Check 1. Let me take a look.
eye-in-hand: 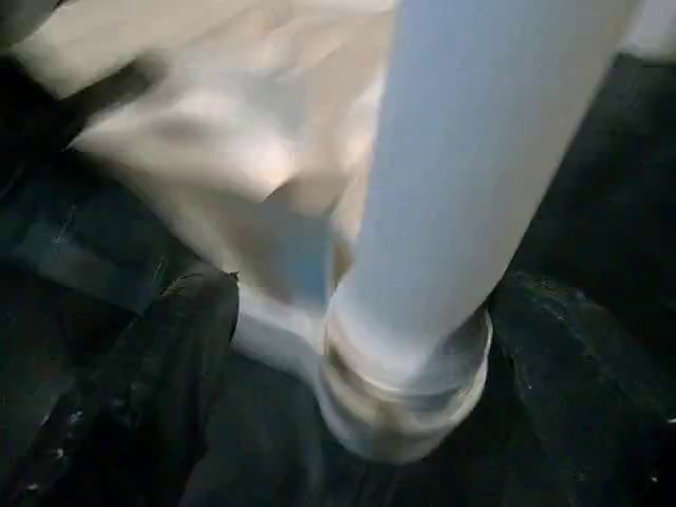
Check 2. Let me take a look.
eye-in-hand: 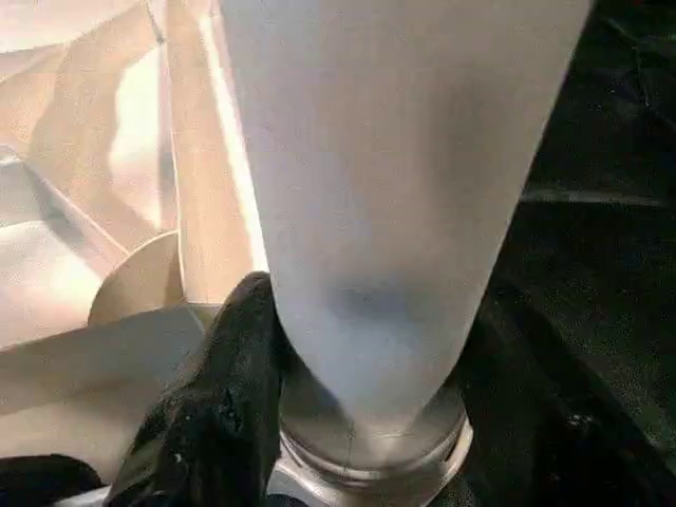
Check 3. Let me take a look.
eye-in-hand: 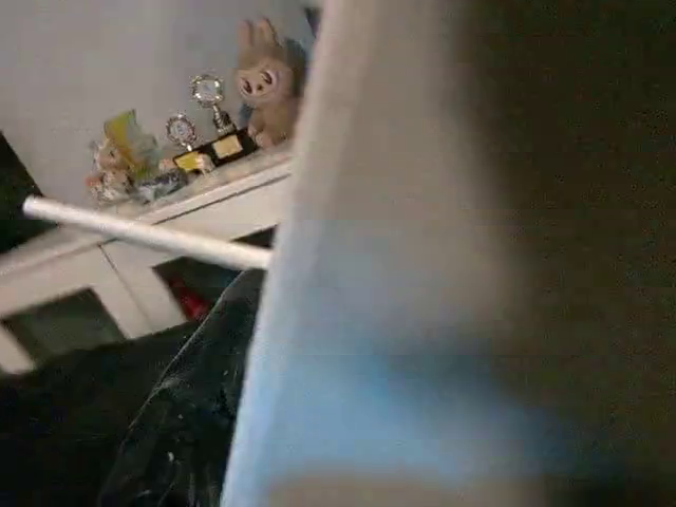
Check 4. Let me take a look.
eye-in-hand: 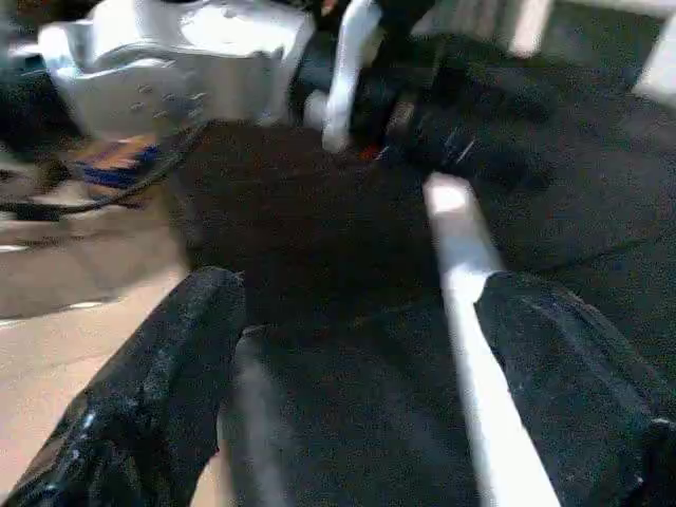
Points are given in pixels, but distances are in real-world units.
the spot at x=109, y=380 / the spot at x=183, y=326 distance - 1.6 centimeters.
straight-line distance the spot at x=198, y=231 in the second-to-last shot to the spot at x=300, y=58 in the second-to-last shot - 38.2 centimeters.
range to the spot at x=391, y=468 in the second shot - 10.2 centimeters.
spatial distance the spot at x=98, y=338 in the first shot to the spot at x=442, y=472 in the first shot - 18.9 centimeters.
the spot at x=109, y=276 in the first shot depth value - 25.6 centimeters.
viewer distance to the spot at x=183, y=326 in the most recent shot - 7.7 centimeters.
